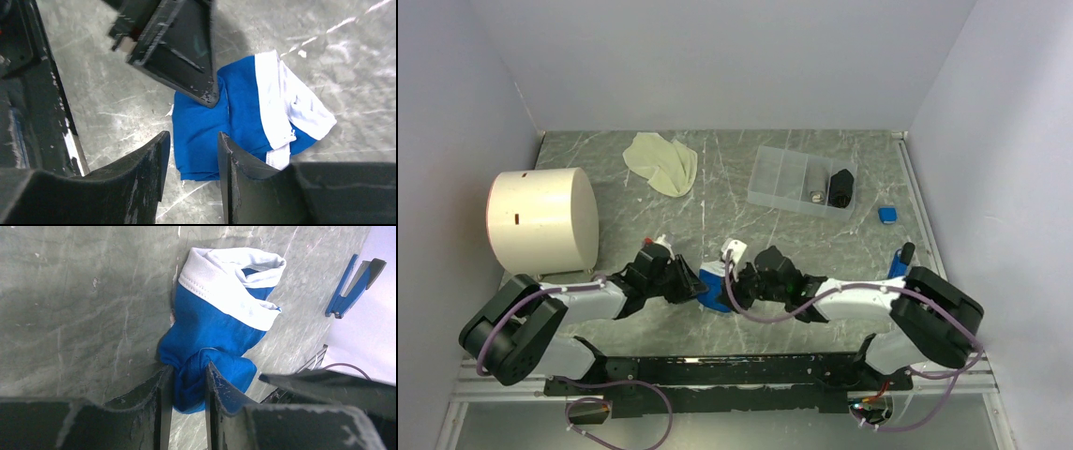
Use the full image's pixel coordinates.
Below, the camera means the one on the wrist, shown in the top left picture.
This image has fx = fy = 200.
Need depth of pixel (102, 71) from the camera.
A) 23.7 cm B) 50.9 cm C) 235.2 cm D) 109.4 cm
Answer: A
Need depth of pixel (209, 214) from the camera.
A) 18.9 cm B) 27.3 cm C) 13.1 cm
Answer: A
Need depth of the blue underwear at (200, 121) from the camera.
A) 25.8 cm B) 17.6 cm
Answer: B
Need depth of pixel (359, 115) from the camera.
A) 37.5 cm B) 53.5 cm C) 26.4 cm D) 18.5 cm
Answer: D
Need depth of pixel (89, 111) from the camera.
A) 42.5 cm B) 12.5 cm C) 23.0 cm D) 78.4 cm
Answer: C
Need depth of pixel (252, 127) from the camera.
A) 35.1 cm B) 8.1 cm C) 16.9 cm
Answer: C
